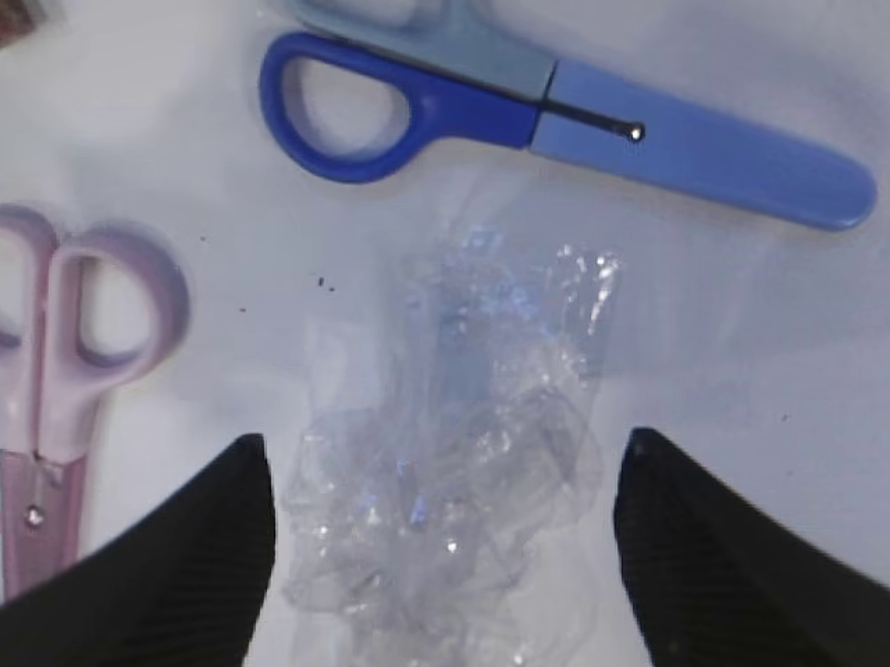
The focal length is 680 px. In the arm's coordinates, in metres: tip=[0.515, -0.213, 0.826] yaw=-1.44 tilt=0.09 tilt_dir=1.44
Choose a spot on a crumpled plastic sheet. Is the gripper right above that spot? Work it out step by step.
Crumpled plastic sheet: at (445, 445)
Where the gripper would land: (451, 359)
Gap right in the picture: about -0.001 m
Gap up in the picture: about -0.022 m
Picture right, in the arm's axes = (cos(yaw), sin(yaw)) = (cos(-1.44), sin(-1.44)) = (0.130, -0.991)
Picture up, in the arm's axes = (-sin(yaw), cos(yaw)) = (0.991, 0.130)
Move = gap right * picture right + gap up * picture up = -0.001 * (0.130, -0.991) + (-0.022) * (0.991, 0.130) = (-0.022, -0.002) m
Target = tip + move = (0.515, -0.213) + (-0.022, -0.002) = (0.493, -0.215) m
Distance to move = sqrt((-0.022)^2 + (-0.002)^2) = 0.022 m
Lined up (within 0.02 m)? 0.022 >= 0.02, so no
